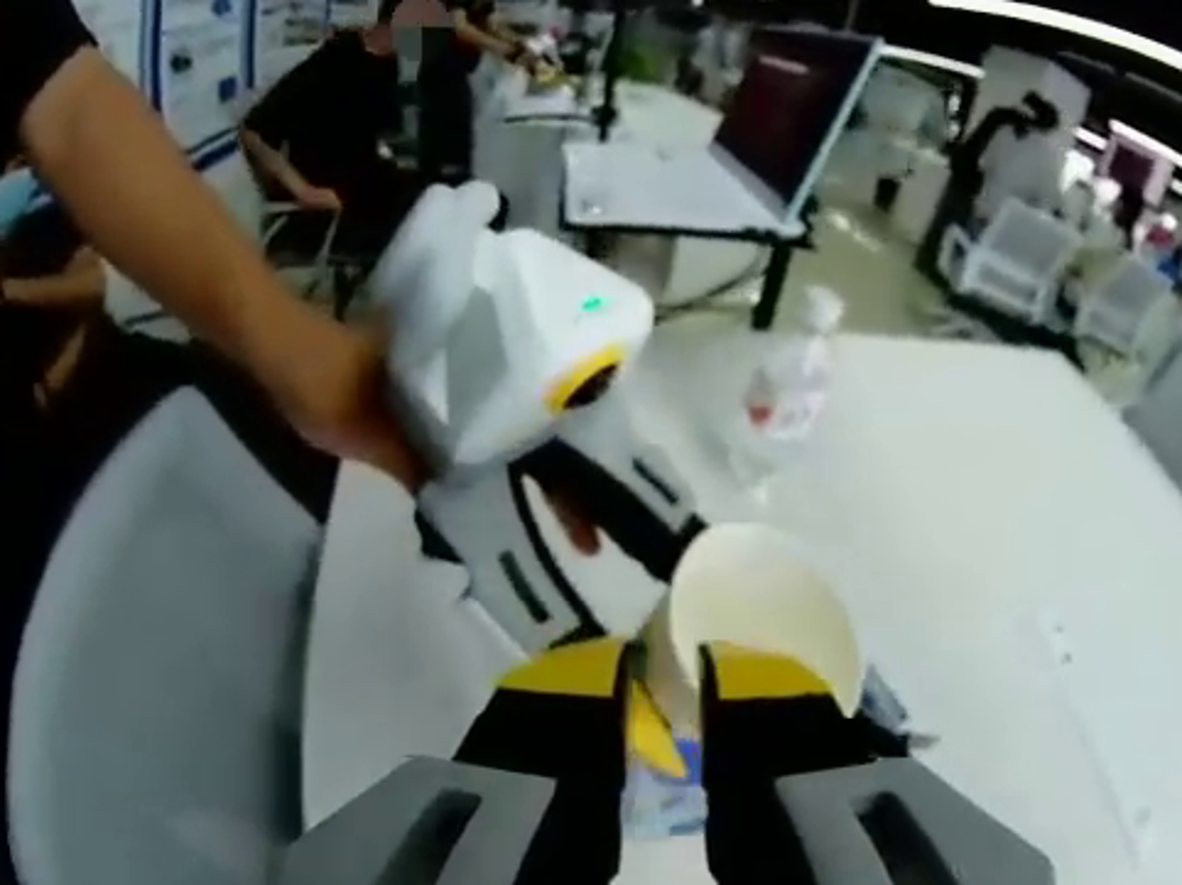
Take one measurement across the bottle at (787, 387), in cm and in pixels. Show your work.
Actual size ≈ 5.6 cm
Opposite edges: (756, 372), (822, 405)
Size in pixels = √((822 - 756)² + (405 - 372)²) = 74 px
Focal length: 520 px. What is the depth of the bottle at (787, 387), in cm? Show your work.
Distance from the camera = focal length × actual size / size in pixels = 520 × 5.6 / 74 = 39.4 cm
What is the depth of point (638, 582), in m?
0.355
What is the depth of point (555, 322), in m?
0.129
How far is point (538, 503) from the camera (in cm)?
39.2
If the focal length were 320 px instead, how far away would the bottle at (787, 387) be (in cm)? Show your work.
Distance from the camera = focal length × actual size / size in pixels = 320 × 5.6 / 74 = 24.2 cm
